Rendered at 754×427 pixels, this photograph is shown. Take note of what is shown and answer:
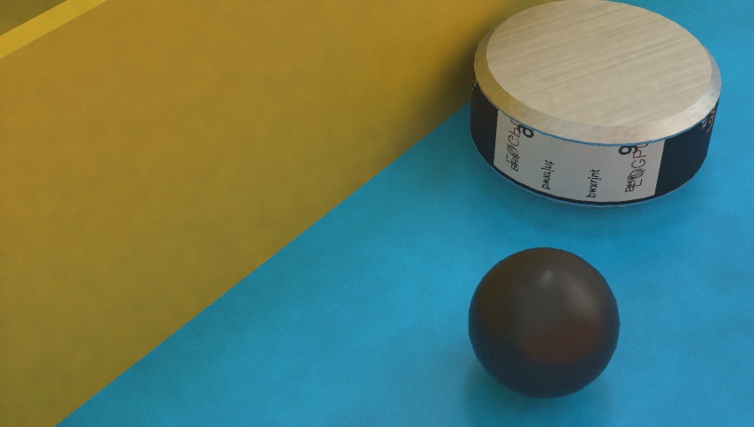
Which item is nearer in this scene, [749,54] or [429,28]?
[429,28]

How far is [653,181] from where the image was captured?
422 mm

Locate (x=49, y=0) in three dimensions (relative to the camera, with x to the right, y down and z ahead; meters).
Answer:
(-0.135, -0.088, 0.524)

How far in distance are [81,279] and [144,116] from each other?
0.156 feet

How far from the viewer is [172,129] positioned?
0.345 metres

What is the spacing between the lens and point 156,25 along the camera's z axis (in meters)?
0.322

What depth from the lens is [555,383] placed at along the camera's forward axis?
34.7 cm

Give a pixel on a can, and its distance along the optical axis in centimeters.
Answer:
[593,103], 41.8 centimeters

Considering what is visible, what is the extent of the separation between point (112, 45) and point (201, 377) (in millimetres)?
109

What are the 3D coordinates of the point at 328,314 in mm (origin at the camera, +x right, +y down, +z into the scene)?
(-15, 31, 393)

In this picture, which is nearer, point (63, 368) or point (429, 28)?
point (63, 368)

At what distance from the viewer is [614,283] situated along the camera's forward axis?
0.404m

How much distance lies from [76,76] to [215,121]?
58mm

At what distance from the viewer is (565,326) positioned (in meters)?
0.340

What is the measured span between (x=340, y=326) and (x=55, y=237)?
0.099 m

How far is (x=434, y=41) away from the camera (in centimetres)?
43.7

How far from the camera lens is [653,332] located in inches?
15.29
